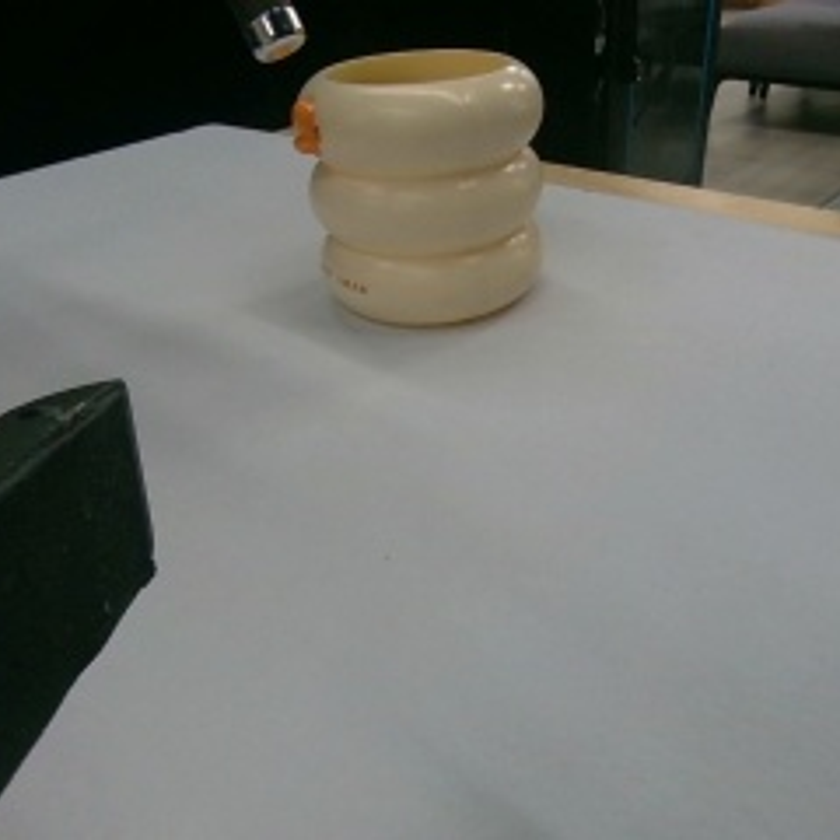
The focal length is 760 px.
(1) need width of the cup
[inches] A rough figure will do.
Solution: About 4 inches across.
